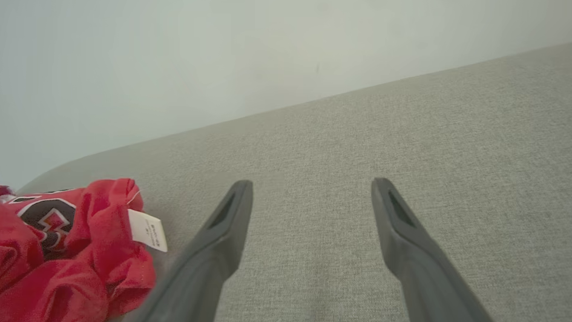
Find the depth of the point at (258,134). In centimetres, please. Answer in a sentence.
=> From the lens, the point at (258,134) is about 37 cm away.
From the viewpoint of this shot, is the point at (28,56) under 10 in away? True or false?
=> false
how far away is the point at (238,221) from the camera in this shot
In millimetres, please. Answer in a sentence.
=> The distance from the camera to the point at (238,221) is 94 mm.
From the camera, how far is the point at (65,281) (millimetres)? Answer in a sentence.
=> Seen from the camera, the point at (65,281) lies at a depth of 190 mm.
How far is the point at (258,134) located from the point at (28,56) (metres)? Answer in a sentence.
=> Measured point to point, the point at (258,134) and the point at (28,56) are 0.64 m apart.
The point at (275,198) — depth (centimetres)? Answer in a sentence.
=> The point at (275,198) has a depth from the camera of 25 cm.
